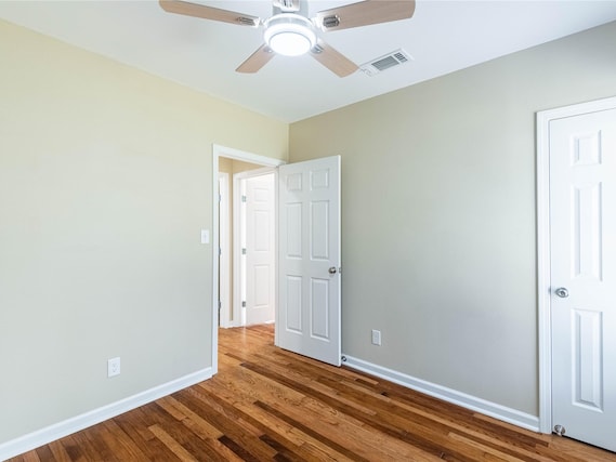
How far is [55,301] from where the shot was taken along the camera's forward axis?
2034 millimetres

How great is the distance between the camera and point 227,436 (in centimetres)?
203

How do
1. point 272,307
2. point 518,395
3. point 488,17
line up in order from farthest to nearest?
point 272,307, point 518,395, point 488,17

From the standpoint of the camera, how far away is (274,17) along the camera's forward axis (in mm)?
1372

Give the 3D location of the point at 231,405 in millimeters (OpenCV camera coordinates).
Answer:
(-577, 1310, 2383)

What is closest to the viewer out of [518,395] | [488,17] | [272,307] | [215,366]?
[488,17]

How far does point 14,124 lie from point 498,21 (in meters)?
2.92

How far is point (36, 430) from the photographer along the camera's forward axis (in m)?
1.95

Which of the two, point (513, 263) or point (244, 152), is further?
point (244, 152)

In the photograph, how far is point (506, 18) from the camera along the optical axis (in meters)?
1.83

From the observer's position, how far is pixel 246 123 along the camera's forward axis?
10.4ft

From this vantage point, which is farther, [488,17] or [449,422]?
[449,422]

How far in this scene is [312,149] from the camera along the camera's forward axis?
3423mm

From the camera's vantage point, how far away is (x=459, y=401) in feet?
7.85

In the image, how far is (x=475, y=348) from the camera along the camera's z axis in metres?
2.33

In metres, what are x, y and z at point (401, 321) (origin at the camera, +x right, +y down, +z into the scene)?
(0.81, 0.79, 2.73)

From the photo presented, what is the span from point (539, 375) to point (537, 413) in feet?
0.84

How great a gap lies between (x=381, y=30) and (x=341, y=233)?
1.74 metres

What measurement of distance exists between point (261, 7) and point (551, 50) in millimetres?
1852

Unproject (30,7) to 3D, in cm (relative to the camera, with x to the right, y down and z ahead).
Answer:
(-152, -123, 175)

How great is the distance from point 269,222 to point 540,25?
3.48 meters

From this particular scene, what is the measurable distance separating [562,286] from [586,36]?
1546 millimetres

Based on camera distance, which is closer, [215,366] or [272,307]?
[215,366]
